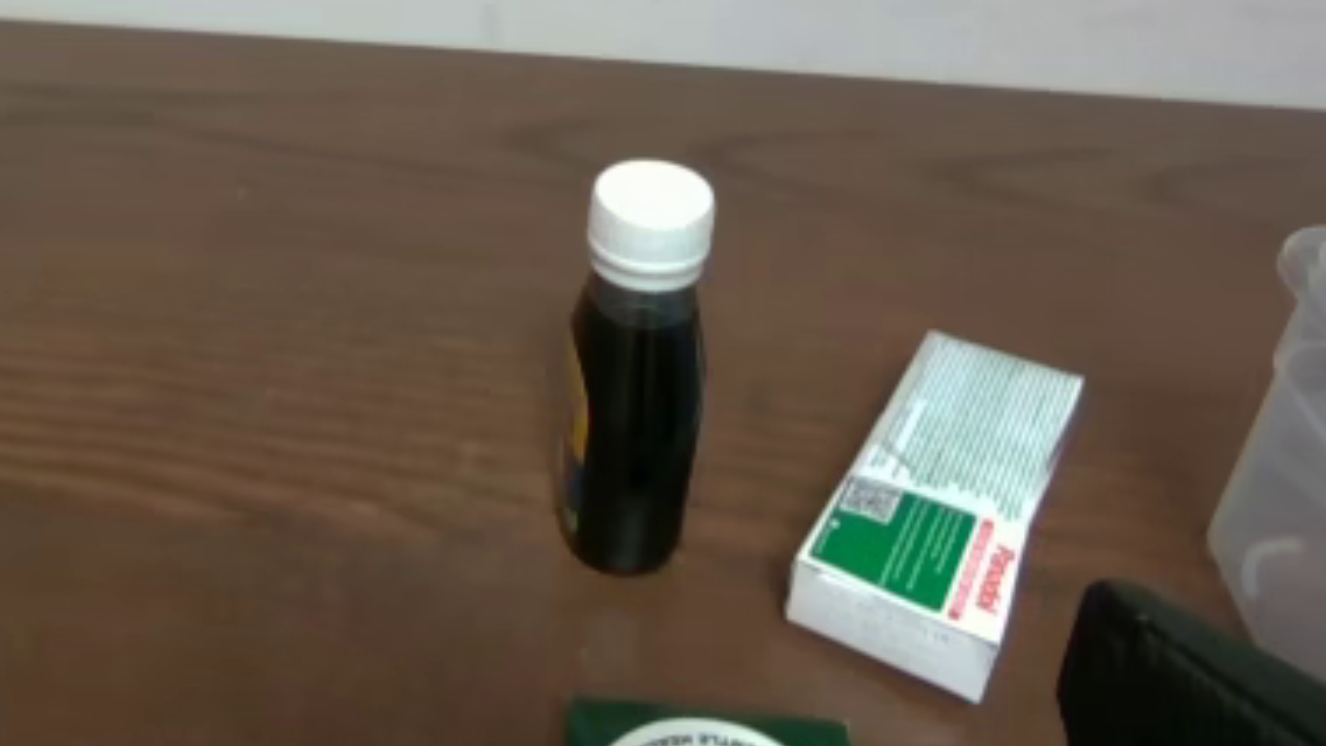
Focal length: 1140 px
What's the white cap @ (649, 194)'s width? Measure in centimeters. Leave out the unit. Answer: 2.9
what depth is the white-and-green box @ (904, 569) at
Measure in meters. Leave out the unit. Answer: 0.284
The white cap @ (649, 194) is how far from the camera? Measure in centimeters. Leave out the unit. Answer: 26.9
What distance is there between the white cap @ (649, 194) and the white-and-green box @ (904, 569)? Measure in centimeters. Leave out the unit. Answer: 11.6
